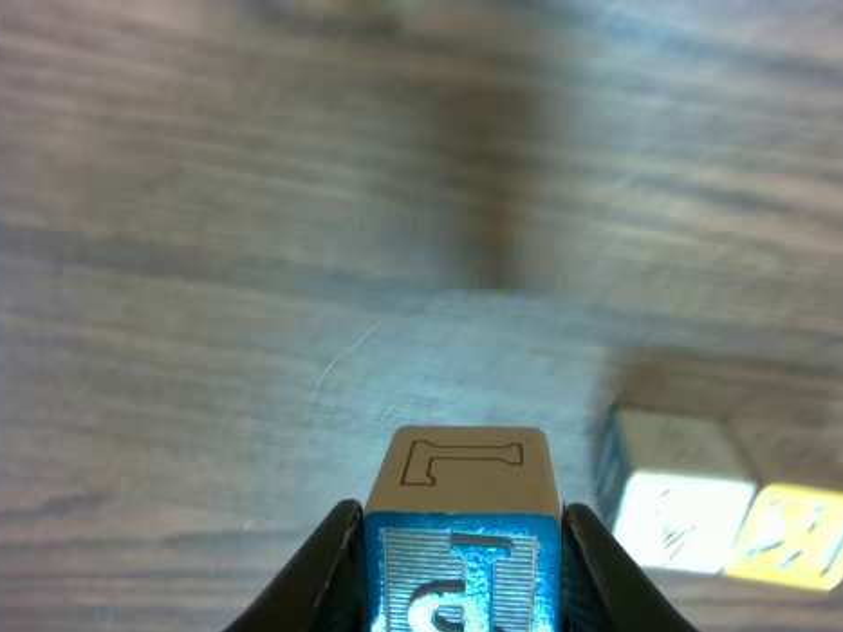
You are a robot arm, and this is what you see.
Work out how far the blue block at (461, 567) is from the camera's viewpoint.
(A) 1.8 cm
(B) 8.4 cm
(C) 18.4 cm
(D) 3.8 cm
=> (B) 8.4 cm
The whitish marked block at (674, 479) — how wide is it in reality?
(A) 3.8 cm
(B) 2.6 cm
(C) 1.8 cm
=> (A) 3.8 cm
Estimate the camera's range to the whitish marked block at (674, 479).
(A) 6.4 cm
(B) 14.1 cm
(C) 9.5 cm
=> (B) 14.1 cm
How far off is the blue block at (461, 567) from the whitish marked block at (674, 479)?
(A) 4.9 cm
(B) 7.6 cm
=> (B) 7.6 cm
